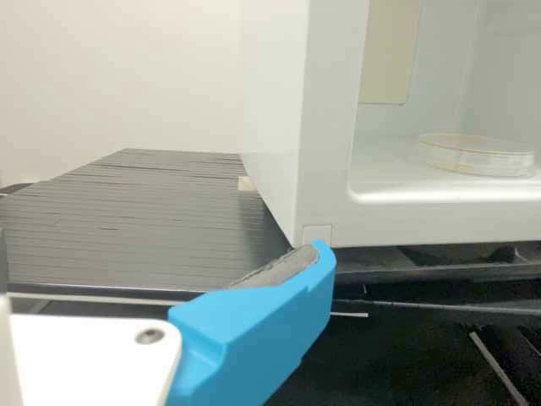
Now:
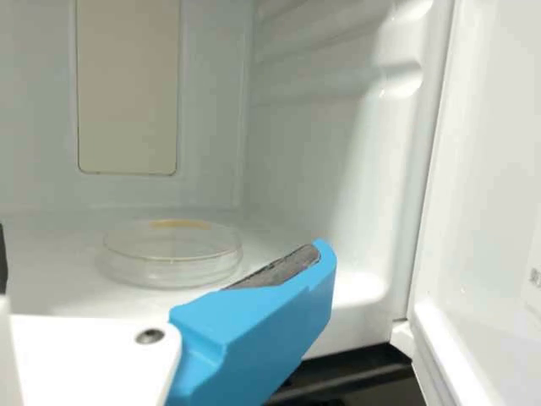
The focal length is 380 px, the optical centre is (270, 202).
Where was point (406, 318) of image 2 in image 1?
out of view
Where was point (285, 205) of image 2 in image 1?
[527, 125]
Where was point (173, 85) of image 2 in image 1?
[414, 21]
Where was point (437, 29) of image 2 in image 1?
out of view
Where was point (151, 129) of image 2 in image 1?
[391, 63]
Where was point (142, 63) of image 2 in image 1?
[391, 3]
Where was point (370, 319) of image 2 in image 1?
out of view
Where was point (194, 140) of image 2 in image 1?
[425, 72]
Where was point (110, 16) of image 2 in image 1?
out of view
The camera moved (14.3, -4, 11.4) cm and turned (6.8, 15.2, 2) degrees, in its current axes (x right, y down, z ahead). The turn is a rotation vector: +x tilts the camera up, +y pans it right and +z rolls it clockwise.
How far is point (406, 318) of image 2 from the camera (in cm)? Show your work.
In image 1: out of view, so can't triangulate
Depth by eye ≈ 24.2 cm
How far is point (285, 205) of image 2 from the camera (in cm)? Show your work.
In image 1: (527, 125)
Lens distortion: small
Without the rotation = (527, 125) rotated by (-6.8, -15.2, -2) degrees = (395, 172)
Parallax in x = 395 − 285 = 110 px
Pixels from centre = 395 − 270 = 125 px
Depth = (focal length × move right − pixels from centre × move ahead) / parallax = (380 × 14.3 − 125 × 11.4) / 110 = (5434 − 1425) / 110 = 4009 / 110 = 36.4 cm
